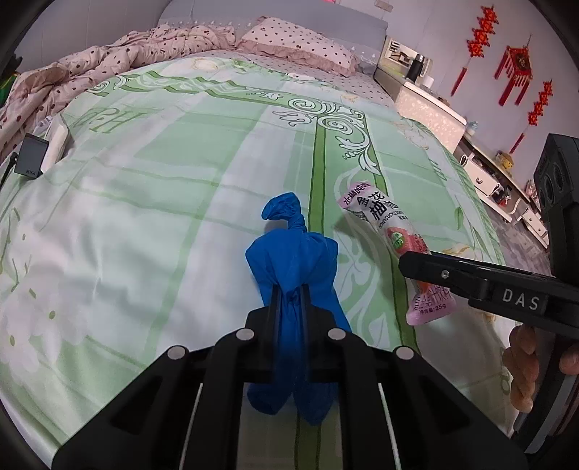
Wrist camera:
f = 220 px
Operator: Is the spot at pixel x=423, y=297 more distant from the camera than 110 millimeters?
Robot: yes
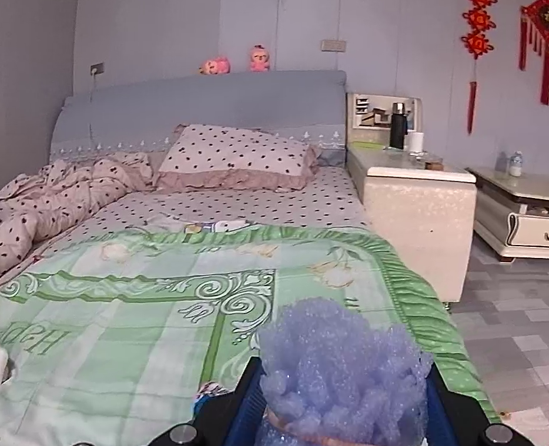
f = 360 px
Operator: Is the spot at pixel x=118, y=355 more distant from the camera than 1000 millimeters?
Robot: no
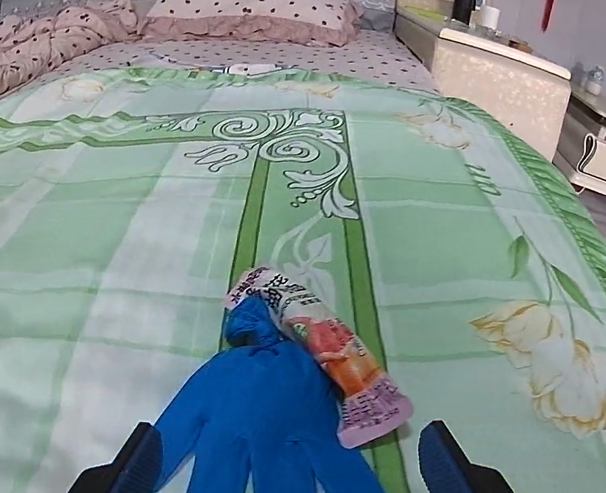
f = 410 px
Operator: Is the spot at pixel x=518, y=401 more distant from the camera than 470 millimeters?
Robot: no
